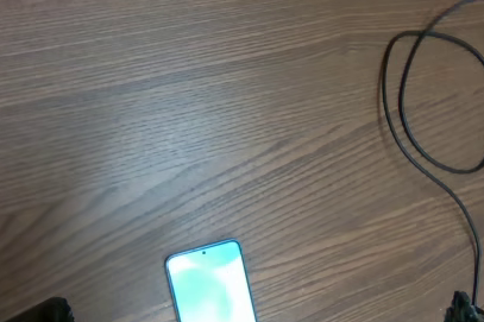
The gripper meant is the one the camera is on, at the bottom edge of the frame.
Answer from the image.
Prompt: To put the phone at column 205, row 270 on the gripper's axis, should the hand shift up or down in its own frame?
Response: down

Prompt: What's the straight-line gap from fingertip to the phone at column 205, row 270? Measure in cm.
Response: 29.2

